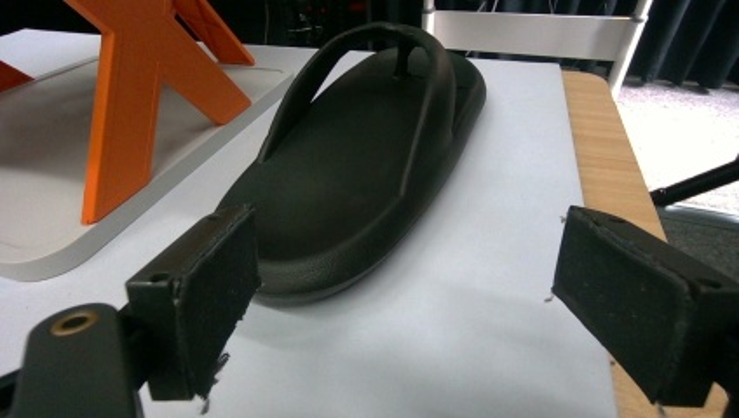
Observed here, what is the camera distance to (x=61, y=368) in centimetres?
5.0

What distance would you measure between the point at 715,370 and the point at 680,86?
7.648 feet

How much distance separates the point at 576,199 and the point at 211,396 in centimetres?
20.2

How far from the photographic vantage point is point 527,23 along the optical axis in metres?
1.336

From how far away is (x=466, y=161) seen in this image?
0.243 m

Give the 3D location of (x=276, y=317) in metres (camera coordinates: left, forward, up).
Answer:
(0.038, 0.155, -0.044)

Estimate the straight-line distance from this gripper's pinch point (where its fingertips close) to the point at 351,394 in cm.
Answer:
6.0

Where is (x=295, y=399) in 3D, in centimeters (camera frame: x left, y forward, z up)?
(2.5, 12.9, -6.5)

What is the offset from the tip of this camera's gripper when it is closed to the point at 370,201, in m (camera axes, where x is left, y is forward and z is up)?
(0.008, 0.065, 0.012)

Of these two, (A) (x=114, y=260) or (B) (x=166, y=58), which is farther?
(B) (x=166, y=58)

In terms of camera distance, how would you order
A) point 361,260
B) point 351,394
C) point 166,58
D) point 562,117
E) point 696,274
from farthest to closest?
1. point 562,117
2. point 166,58
3. point 361,260
4. point 351,394
5. point 696,274

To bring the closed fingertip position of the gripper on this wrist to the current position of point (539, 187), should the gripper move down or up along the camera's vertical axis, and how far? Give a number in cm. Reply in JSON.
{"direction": "up", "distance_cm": 2.2}

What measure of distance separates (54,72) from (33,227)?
275mm

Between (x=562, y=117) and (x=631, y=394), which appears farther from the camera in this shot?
(x=562, y=117)

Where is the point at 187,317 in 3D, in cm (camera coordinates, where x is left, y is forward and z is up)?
(3.1, 6.5, -1.9)

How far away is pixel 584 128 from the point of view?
0.305 meters

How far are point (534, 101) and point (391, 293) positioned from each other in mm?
229

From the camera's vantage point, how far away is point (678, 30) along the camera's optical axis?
5.546ft

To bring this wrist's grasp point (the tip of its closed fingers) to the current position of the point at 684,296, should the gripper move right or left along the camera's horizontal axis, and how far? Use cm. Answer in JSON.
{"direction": "right", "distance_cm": 4.4}

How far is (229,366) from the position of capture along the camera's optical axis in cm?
13.9

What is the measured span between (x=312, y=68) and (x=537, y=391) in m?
0.208

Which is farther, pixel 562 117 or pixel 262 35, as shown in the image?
pixel 262 35

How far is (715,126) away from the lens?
149.6cm

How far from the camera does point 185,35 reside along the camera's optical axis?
0.217 m

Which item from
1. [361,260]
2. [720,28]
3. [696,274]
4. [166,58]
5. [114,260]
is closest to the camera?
[696,274]

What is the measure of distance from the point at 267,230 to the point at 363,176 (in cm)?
5.6

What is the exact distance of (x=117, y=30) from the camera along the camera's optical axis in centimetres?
17.8
